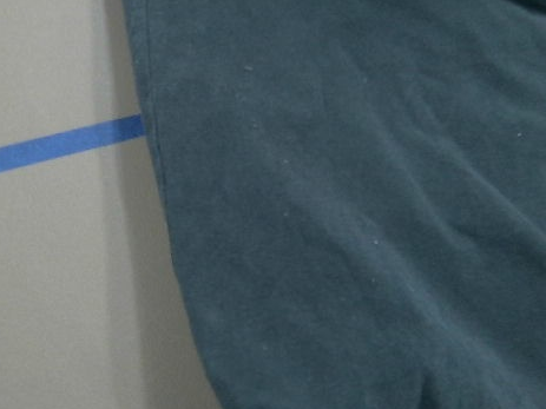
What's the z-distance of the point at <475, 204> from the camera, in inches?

9.0

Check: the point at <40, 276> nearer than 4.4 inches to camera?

No.

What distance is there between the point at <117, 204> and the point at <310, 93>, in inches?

3.6

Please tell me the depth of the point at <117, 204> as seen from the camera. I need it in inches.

8.1

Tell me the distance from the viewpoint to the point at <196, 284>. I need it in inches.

7.6

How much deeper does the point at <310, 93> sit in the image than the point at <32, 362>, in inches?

2.1

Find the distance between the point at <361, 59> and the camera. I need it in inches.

9.6

